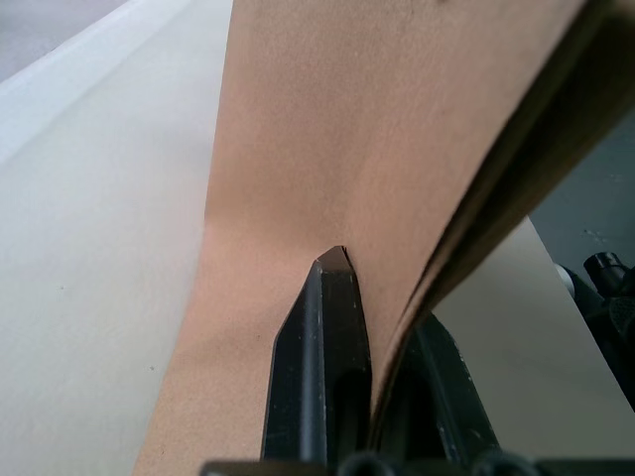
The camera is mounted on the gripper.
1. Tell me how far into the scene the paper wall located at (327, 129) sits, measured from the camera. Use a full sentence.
The paper wall located at (327, 129) lies at roughly 10.3 cm from the camera.
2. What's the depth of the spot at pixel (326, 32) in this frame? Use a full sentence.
Seen from the camera, the spot at pixel (326, 32) lies at a depth of 9.6 cm.
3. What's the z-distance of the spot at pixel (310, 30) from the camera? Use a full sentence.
Along the camera's viewing axis, the spot at pixel (310, 30) is 10.0 cm out.
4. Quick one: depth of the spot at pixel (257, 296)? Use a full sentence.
The spot at pixel (257, 296) lies at roughly 12.1 cm from the camera.
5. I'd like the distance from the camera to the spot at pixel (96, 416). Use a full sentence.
In this image, the depth of the spot at pixel (96, 416) is roughly 12.9 cm.
